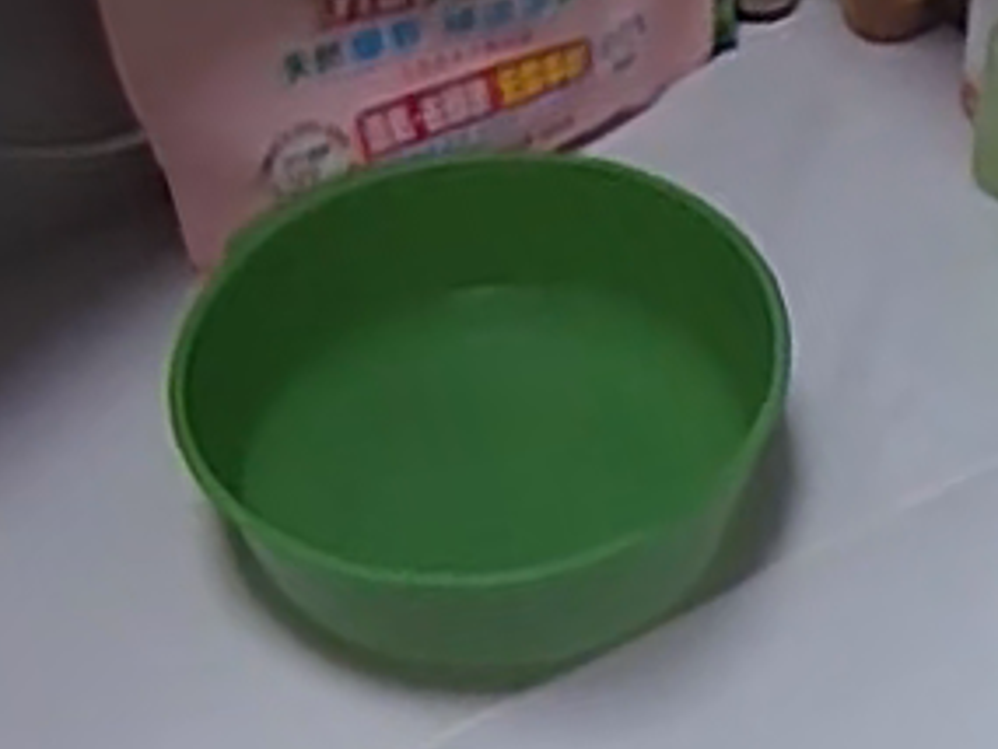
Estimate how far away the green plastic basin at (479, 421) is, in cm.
68.5
